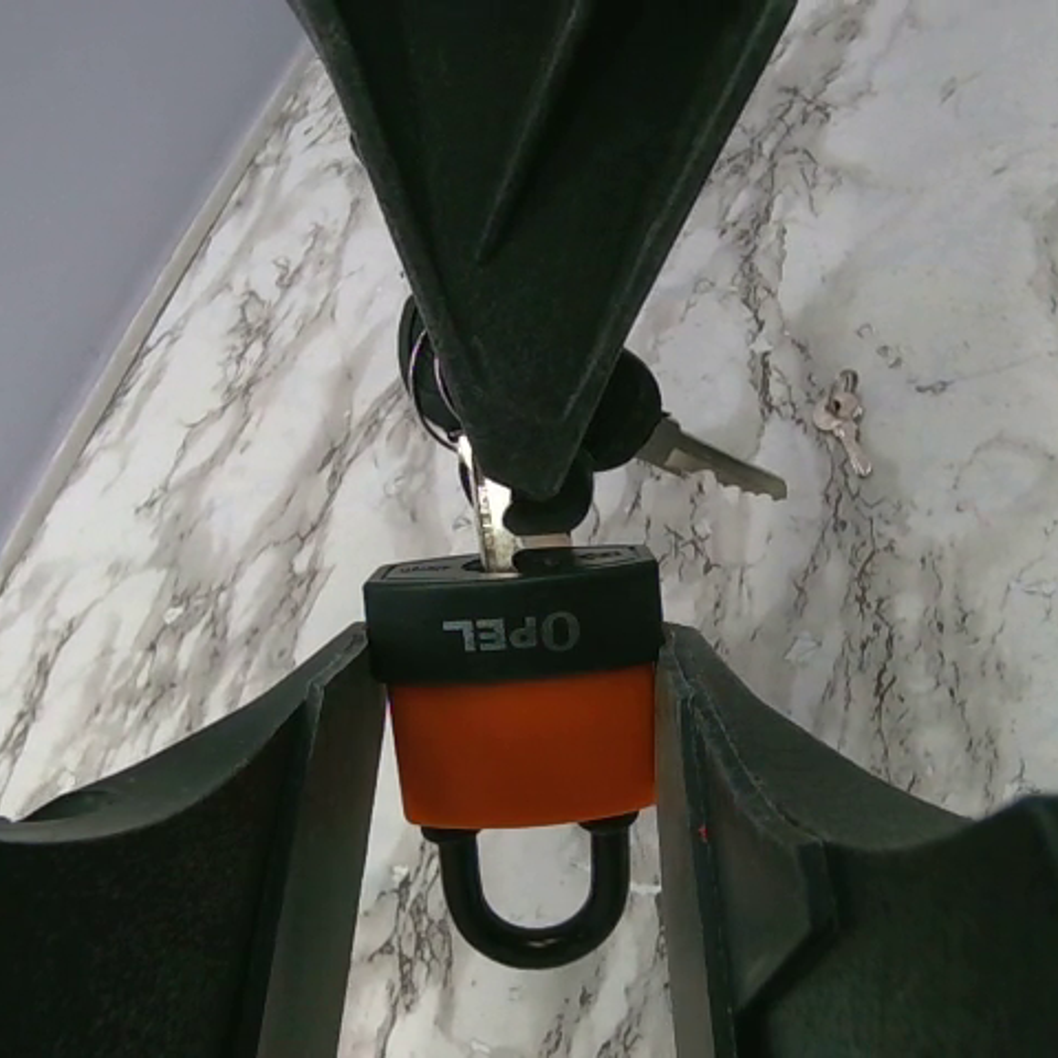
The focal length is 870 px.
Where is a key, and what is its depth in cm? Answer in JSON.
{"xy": [840, 408], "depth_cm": 29.3}
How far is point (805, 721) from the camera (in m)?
0.249
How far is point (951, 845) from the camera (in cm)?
4.1
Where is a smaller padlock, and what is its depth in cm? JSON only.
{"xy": [516, 673], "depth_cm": 12.8}
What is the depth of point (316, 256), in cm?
49.1
